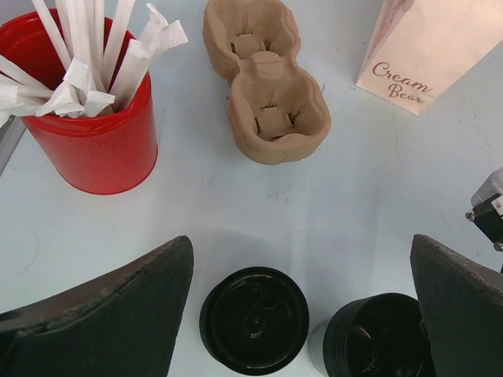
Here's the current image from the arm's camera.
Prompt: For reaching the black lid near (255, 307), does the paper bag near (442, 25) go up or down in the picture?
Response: down

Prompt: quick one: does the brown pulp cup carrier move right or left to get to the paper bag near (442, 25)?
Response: right

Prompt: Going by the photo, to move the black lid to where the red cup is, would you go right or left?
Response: left

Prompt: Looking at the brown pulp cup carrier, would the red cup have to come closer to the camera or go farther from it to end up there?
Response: farther

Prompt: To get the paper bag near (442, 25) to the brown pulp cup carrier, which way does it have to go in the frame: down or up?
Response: down

